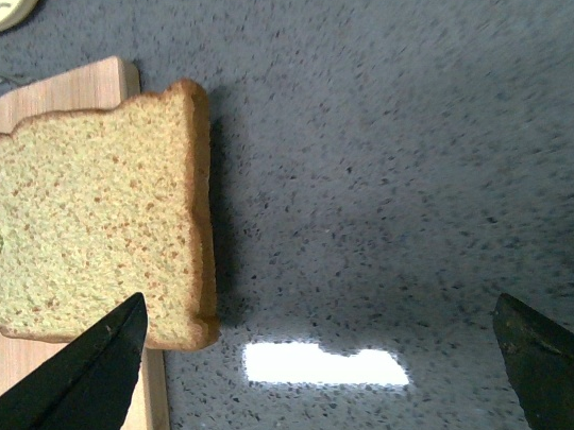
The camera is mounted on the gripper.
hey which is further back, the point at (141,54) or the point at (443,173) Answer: The point at (141,54)
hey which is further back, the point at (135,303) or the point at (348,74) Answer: The point at (348,74)
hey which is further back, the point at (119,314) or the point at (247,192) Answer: The point at (247,192)
